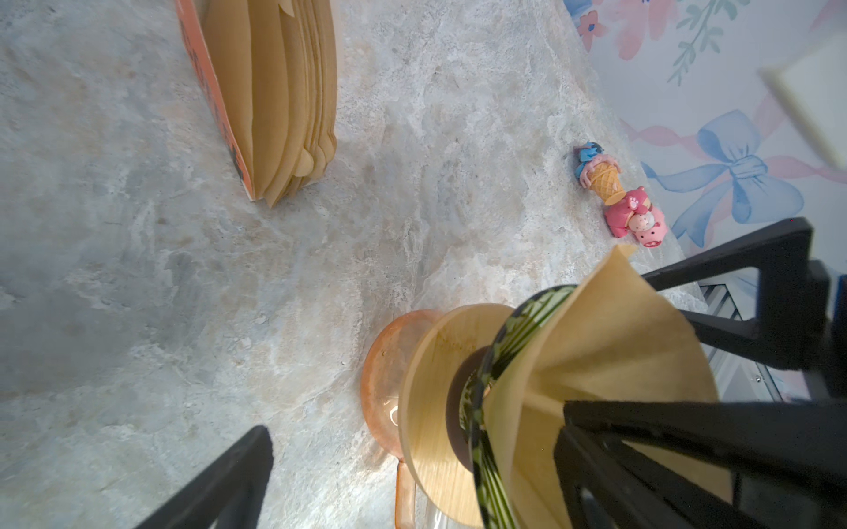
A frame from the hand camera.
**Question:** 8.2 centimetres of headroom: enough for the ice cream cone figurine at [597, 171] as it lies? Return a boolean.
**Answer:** True

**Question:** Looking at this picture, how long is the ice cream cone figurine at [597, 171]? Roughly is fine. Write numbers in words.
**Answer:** Seven centimetres.

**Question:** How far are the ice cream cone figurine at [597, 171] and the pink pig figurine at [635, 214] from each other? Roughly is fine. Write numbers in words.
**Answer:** Seven centimetres.

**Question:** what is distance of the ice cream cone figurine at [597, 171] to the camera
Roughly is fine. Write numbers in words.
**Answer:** Thirty-three centimetres.

